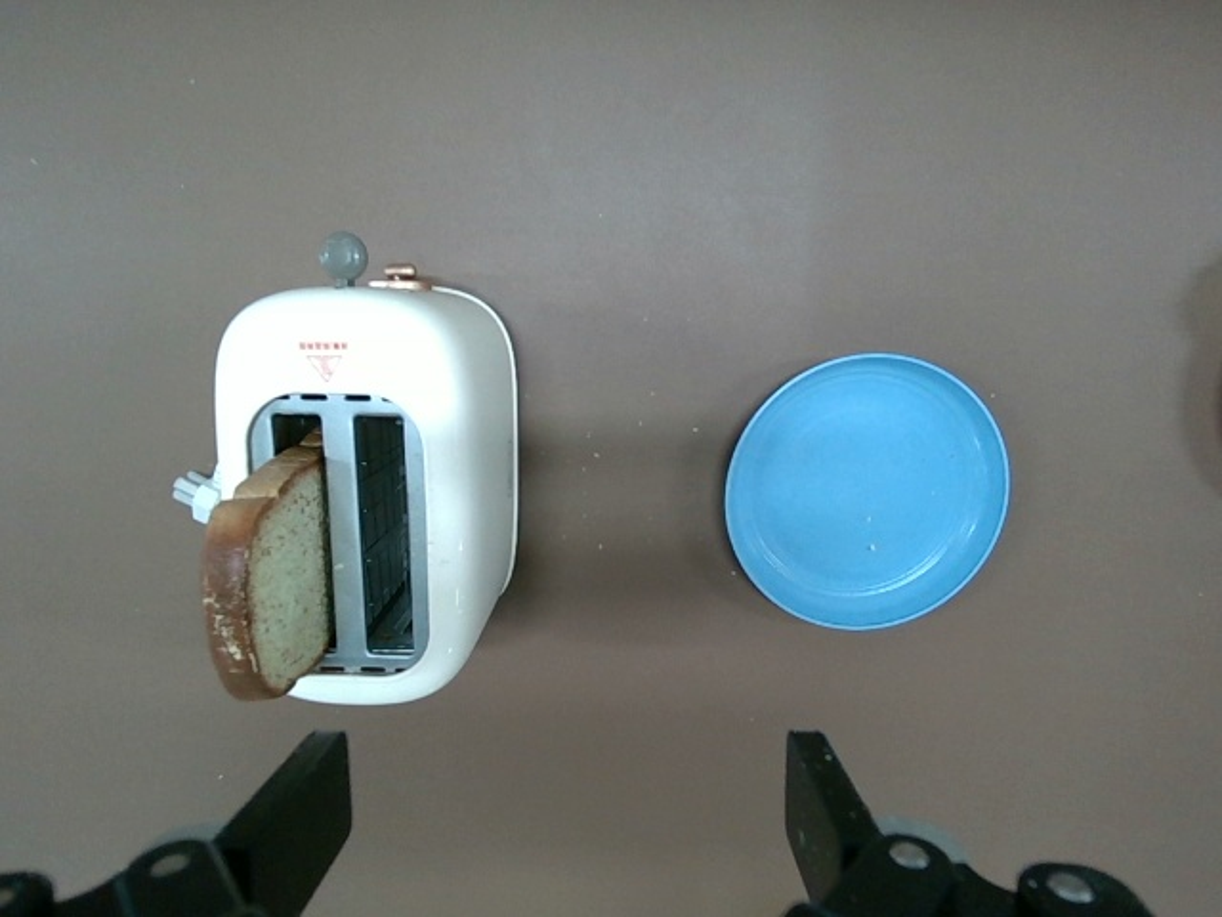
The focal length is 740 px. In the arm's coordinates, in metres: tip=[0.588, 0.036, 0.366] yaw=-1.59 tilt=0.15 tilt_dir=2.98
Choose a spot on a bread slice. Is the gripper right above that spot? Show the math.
Bread slice: at (264, 543)
Going straight down, the gripper lands at: (614, 429)
Offset right in the image ≈ -0.148 m
Offset up in the image ≈ -0.007 m
Image right, in the arm's axes = (cos(yaw), sin(yaw)) = (cos(-1.59), sin(-1.59)) = (-0.019, -1.000)
Image up, in the arm's axes = (-sin(yaw), cos(yaw)) = (1.000, -0.019)
Move = offset right × image right + offset up × image up = -0.148 × (-0.019, -1.000) + (-0.007) × (1.000, -0.019) = (-0.004, 0.148) m
New position = tip + move = (0.588, 0.036) + (-0.004, 0.148) = (0.584, 0.184) m
Length of the move = √((-0.004)² + 0.148²) = 0.148 m
Lined up (within 0.02 m)? 0.148 ≥ 0.02, so no
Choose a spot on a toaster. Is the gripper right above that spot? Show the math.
Toaster: at (396, 363)
Going straight down, the gripper lands at: (614, 429)
Offset right in the image ≈ -0.101 m
Offset up in the image ≈ 0.065 m
Image right, in the arm's axes = (cos(yaw), sin(yaw)) = (cos(-1.59), sin(-1.59)) = (-0.019, -1.000)
Image up, in the arm's axes = (-sin(yaw), cos(yaw)) = (1.000, -0.019)
Move = offset right × image right + offset up × image up = -0.101 × (-0.019, -1.000) + 0.065 × (1.000, -0.019) = (0.067, 0.100) m
New position = tip + move = (0.588, 0.036) + (0.067, 0.100) = (0.655, 0.136) m
Length of the move = √(0.067² + 0.100²) = 0.120 m
Lined up (within 0.02 m)? 0.120 ≥ 0.02, so no
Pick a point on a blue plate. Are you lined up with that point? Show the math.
Blue plate: at (867, 486)
Going straight down, the gripper lands at: (614, 429)
Offset right in the image ≈ 0.181 m
Offset up in the image ≈ -0.042 m
Image right, in the arm's axes = (cos(yaw), sin(yaw)) = (cos(-1.59), sin(-1.59)) = (-0.019, -1.000)
Image up, in the arm's axes = (-sin(yaw), cos(yaw)) = (1.000, -0.019)
Move = offset right × image right + offset up × image up = 0.181 × (-0.019, -1.000) + (-0.042) × (1.000, -0.019) = (-0.045, -0.180) m
New position = tip + move = (0.588, 0.036) + (-0.045, -0.180) = (0.543, -0.144) m
Length of the move = √((-0.045)² + (-0.180)²) = 0.186 m
Lined up (within 0.02 m)? 0.186 ≥ 0.02, so no
